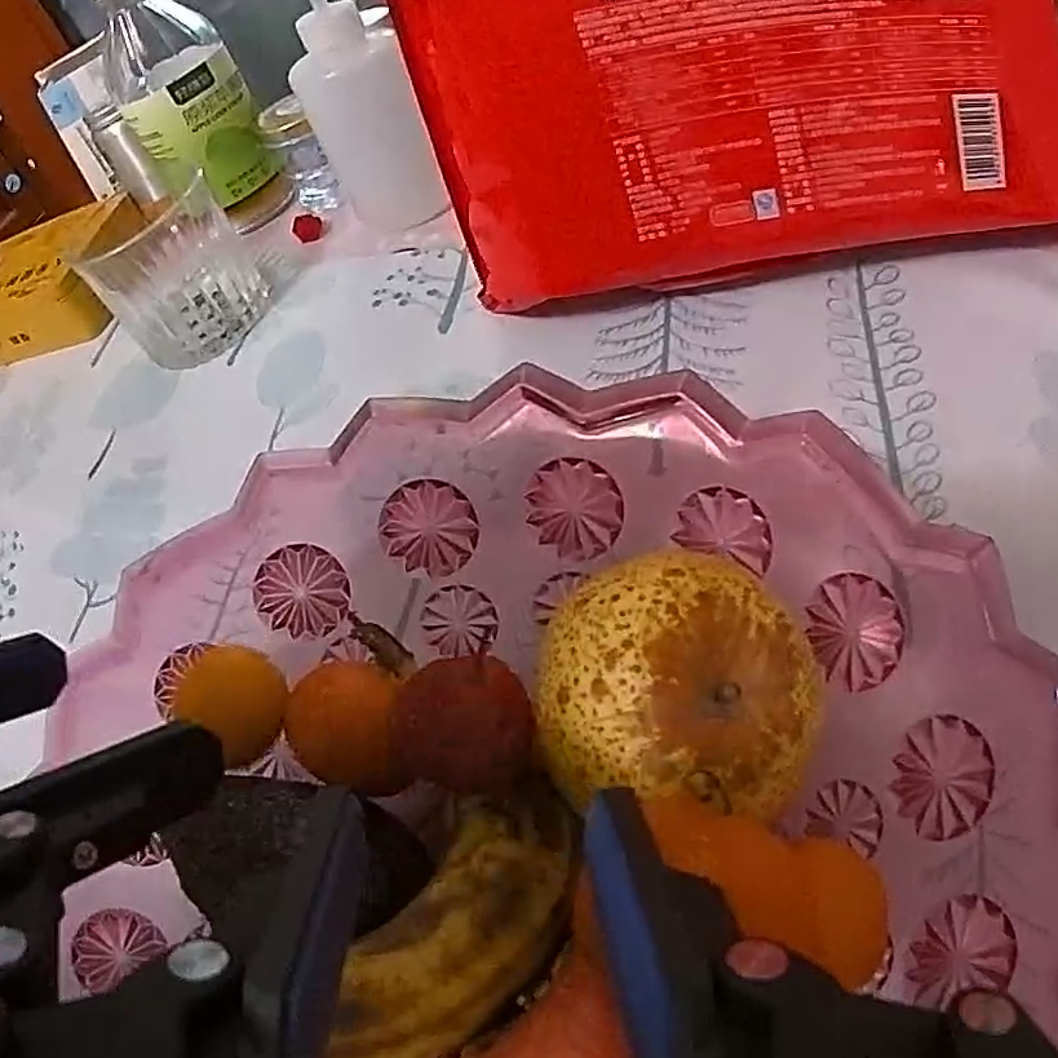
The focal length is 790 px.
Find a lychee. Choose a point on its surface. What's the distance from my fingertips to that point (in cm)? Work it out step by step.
Where the fingertips would meet: pixel (479, 820), depth ≈ 12.9 cm
Lychee: pixel (461, 722), depth ≈ 17.9 cm
Forward = object depth − fingertip depth = 17.9 − 12.9 = 5.0 cm
Right of the fingertips ≈ -0.4 cm
Down from the fingertips ≈ -0.9 cm
Total distance = √(forward² + right² + down²) = √(5.0² + (-0.4)² + (-0.9)²) = 5.1 cm
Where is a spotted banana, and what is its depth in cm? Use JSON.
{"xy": [456, 942], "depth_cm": 15.2}
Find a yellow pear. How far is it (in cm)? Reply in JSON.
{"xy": [669, 678], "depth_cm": 15.7}
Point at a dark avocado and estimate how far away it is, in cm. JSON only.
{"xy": [265, 832], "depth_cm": 18.3}
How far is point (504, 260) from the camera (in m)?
0.297
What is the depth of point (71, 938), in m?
0.188
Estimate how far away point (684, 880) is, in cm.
9.5
